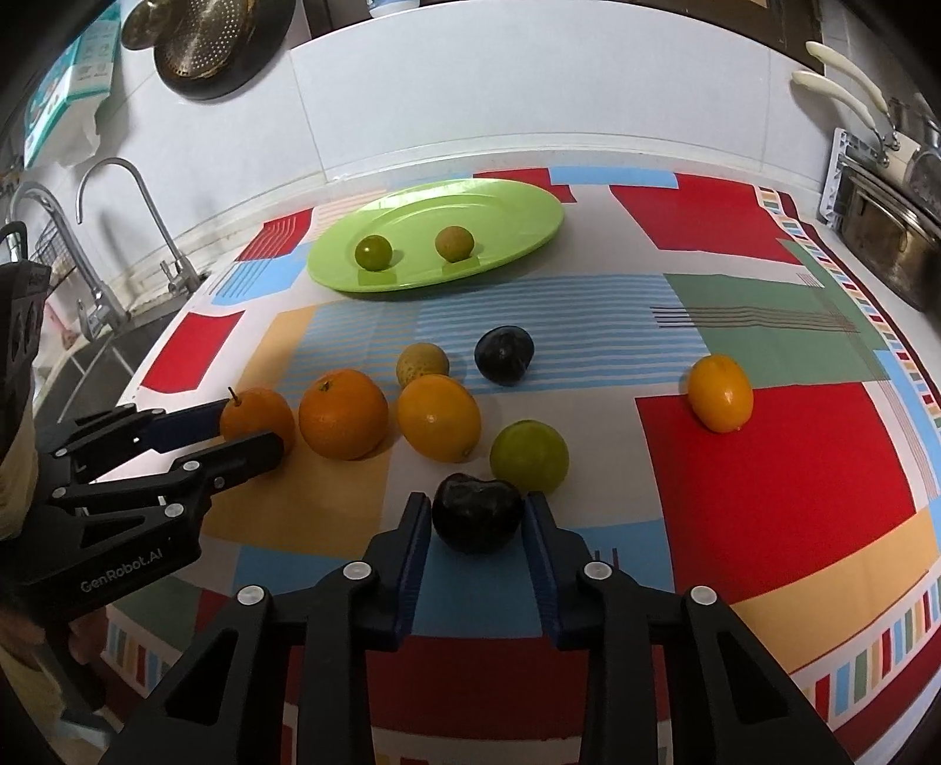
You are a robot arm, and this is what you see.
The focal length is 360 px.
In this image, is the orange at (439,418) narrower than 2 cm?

no

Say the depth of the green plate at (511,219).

about 27.6 cm

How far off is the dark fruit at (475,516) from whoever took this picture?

about 10.8 cm

